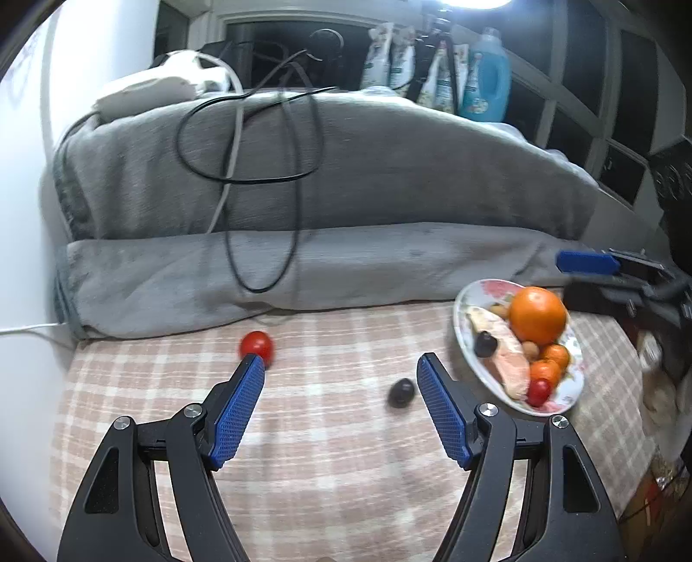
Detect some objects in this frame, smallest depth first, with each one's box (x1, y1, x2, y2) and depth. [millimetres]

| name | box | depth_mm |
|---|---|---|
| red cherry tomato | [526, 379, 552, 408] | 166 |
| orange fruit | [530, 360, 562, 390] | 183 |
| black olive | [388, 378, 415, 409] | 193 |
| orange fruit | [541, 344, 571, 372] | 201 |
| red cherry tomato | [240, 331, 274, 368] | 209 |
| black olive | [474, 331, 498, 358] | 209 |
| gray blanket | [58, 223, 584, 338] | 211 |
| small brown nut | [522, 341, 539, 362] | 215 |
| orange fruit | [509, 287, 567, 346] | 220 |
| gray blanket | [55, 93, 597, 240] | 237 |
| small brown nut | [488, 304, 509, 320] | 252 |
| white detergent pouch | [417, 47, 446, 109] | 518 |

